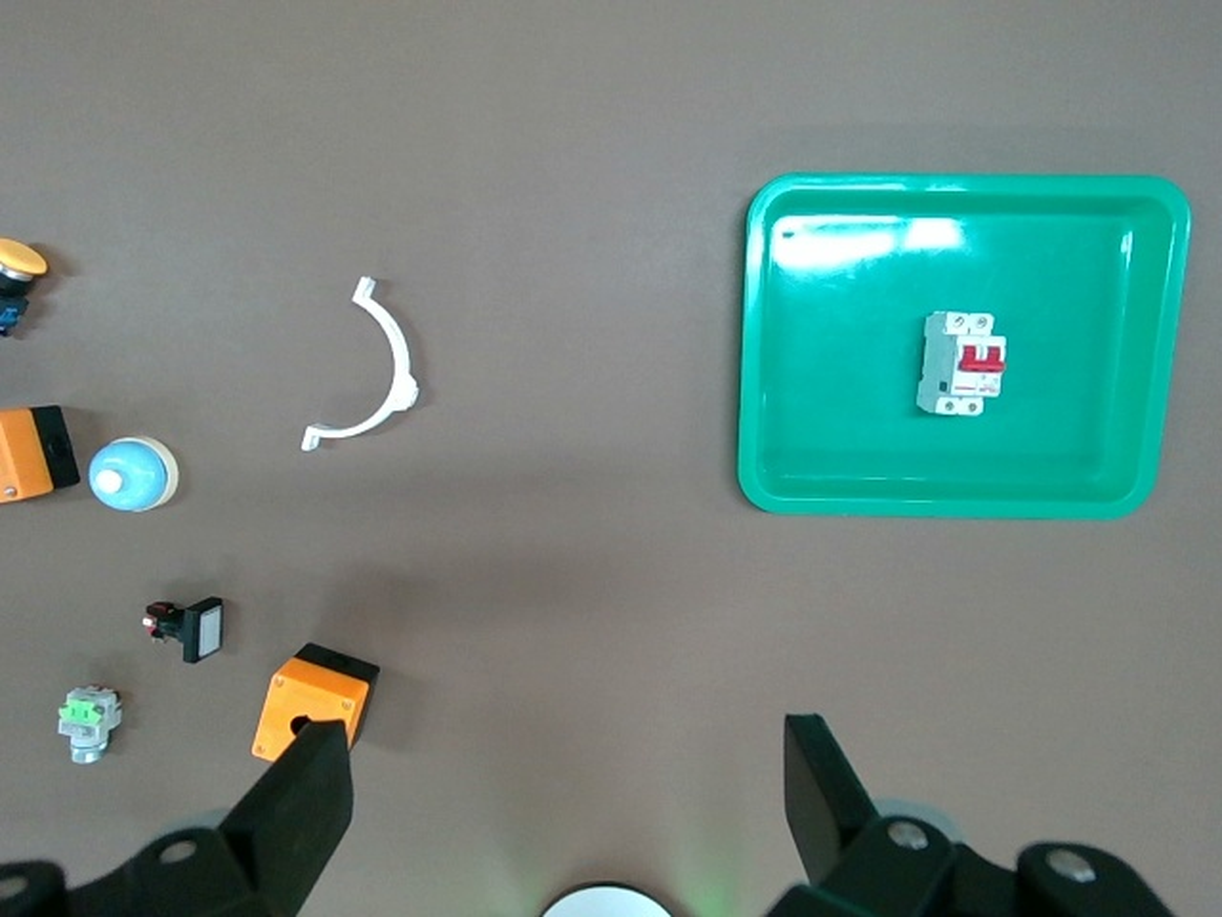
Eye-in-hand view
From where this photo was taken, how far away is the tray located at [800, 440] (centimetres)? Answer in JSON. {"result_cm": 61.3}
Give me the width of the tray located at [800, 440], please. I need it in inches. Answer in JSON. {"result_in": 13.1}
